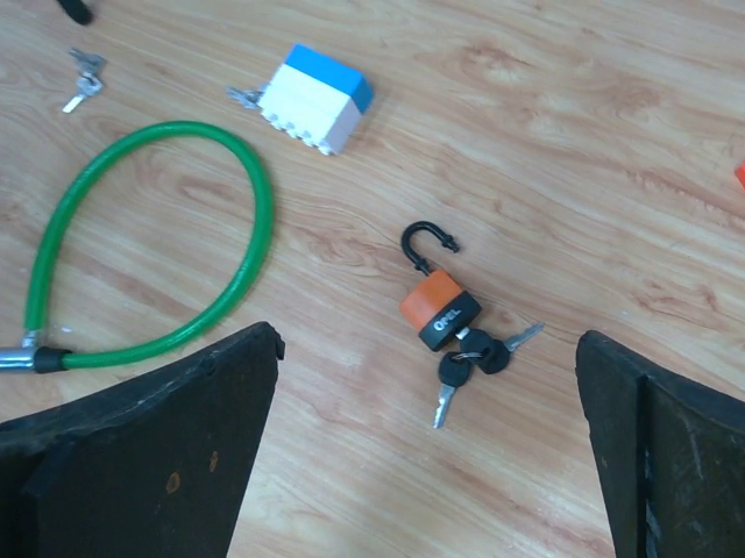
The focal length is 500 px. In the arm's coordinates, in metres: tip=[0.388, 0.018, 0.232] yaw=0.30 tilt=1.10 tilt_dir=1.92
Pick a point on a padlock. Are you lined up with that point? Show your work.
Padlock: at (438, 303)
Going straight down, the gripper lands at: (469, 366)
Gap right in the picture ≈ -0.019 m
Gap up in the picture ≈ 0.043 m
Picture right, in the arm's axes = (cos(yaw), sin(yaw)) = (cos(0.30), sin(0.30)) = (0.955, 0.296)
Picture up, in the arm's axes = (-sin(yaw), cos(yaw)) = (-0.296, 0.955)
Move = gap right * picture right + gap up * picture up = -0.019 * (0.955, 0.296) + 0.043 * (-0.296, 0.955) = (-0.031, 0.035) m
Goal = tip + move = (0.388, 0.018) + (-0.031, 0.035) = (0.357, 0.053) m
Distance to move = sqrt((-0.031)^2 + 0.035^2) = 0.047 m
Lined up (within 0.02 m)? 0.047 >= 0.02, so no
